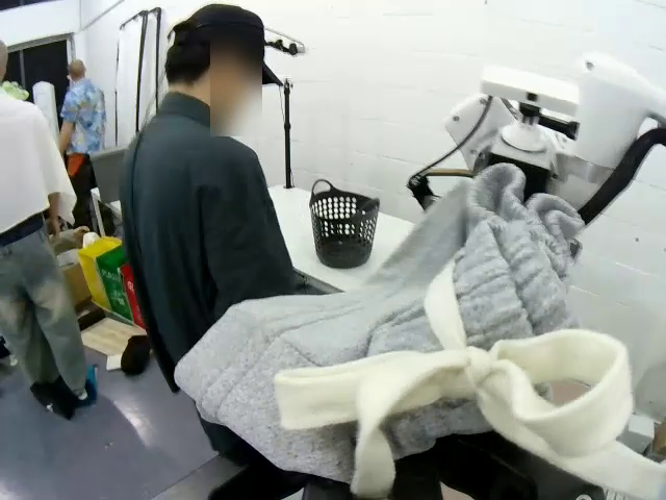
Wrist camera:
> Can you measure the spot at (110, 369) to the spot at (413, 218)?
A) 3.6 feet
B) 6.3 feet
C) 11.1 feet
B
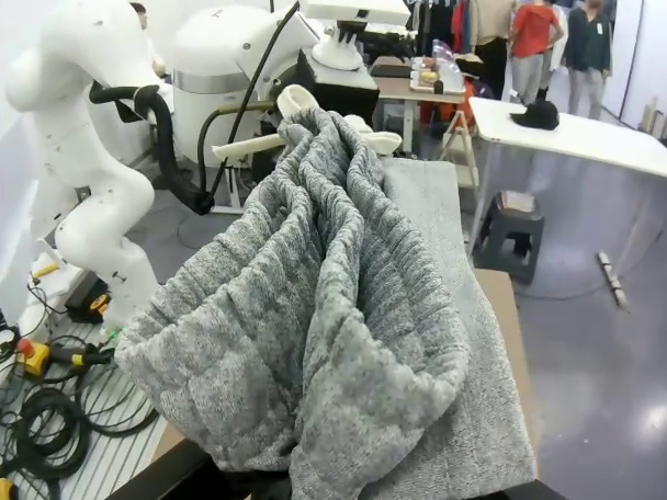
> Can you measure the spot at (579, 408) to the spot at (101, 402)?
A) 2.9 feet
B) 5.7 feet
B
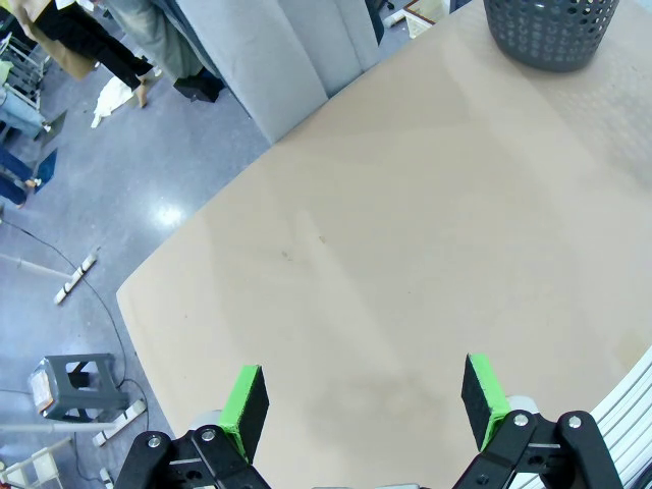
> Can you measure the spot at (212, 150) to the spot at (526, 455)?
A) 11.5 feet
B) 6.3 feet
C) 21.0 feet
B
